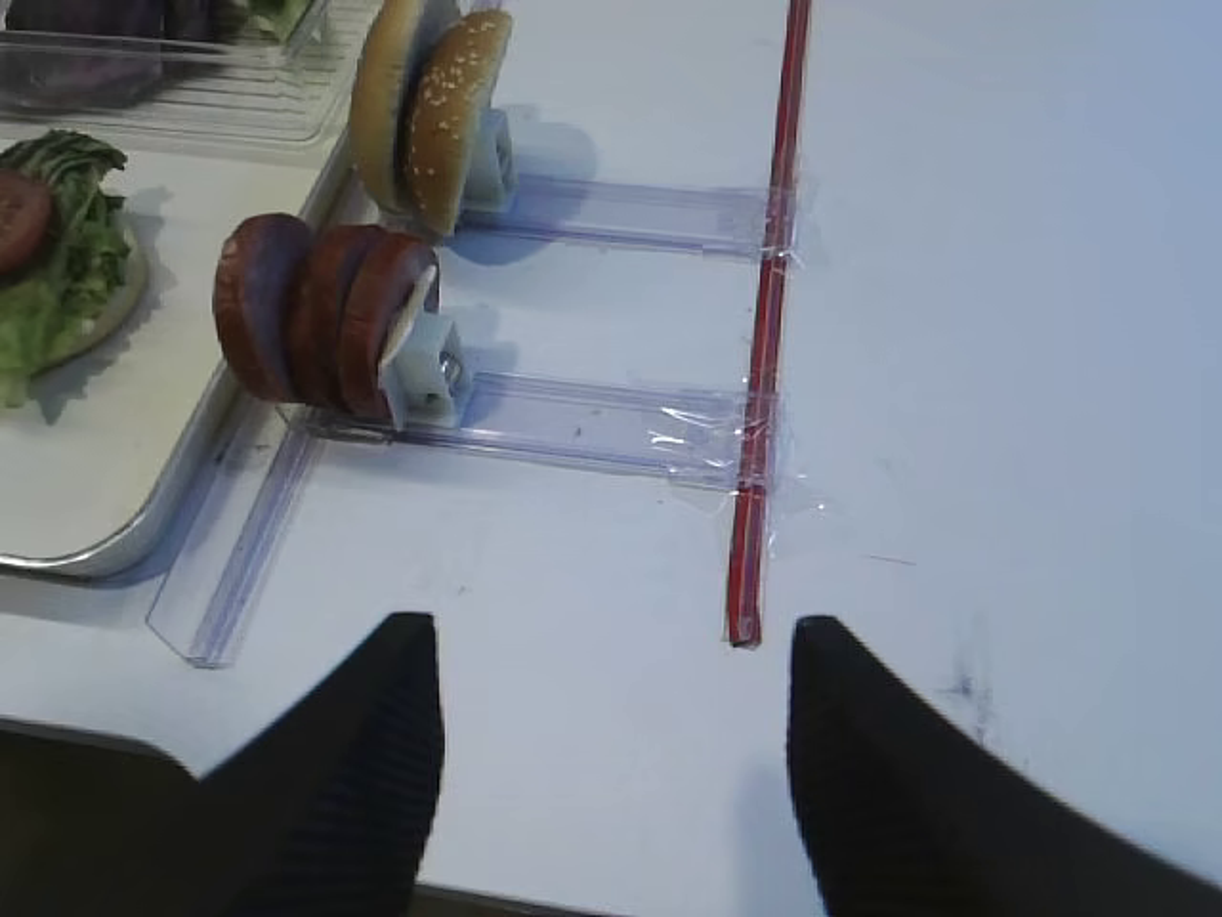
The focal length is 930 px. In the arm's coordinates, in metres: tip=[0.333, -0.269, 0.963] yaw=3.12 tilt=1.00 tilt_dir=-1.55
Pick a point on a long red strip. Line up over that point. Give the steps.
Long red strip: at (749, 543)
Going straight down, the gripper lands at: (650, 904)
Gap right in the picture: about 0.037 m
Gap up in the picture: about 0.110 m
Picture right, in the arm's axes = (cos(yaw), sin(yaw)) = (cos(3.12), sin(3.12)) = (-1.000, 0.022)
Picture up, in the arm's axes = (-sin(yaw), cos(yaw)) = (-0.022, -1.000)
Move = gap right * picture right + gap up * picture up = 0.037 * (-1.000, 0.022) + 0.110 * (-0.022, -1.000) = (-0.039, -0.109) m
Goal = tip + move = (0.333, -0.269) + (-0.039, -0.109) = (0.294, -0.378) m
Length of the move = sqrt((-0.039)^2 + (-0.109)^2) = 0.116 m
Already lined up (within 0.02 m)? 0.116 >= 0.02, so no
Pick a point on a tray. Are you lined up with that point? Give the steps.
Tray: at (107, 440)
Going straight down, the gripper lands at: (650, 904)
Gap right in the picture: about -0.195 m
Gap up in the picture: about 0.155 m
Picture right, in the arm's axes = (cos(yaw), sin(yaw)) = (cos(3.12), sin(3.12)) = (-1.000, 0.022)
Picture up, in the arm's axes = (-sin(yaw), cos(yaw)) = (-0.022, -1.000)
Move = gap right * picture right + gap up * picture up = -0.195 * (-1.000, 0.022) + 0.155 * (-0.022, -1.000) = (0.192, -0.159) m
Goal = tip + move = (0.333, -0.269) + (0.192, -0.159) = (0.525, -0.428) m
Length of the move = sqrt(0.192^2 + (-0.159)^2) = 0.249 m
Lined up (within 0.02 m)? 0.249 >= 0.02, so no
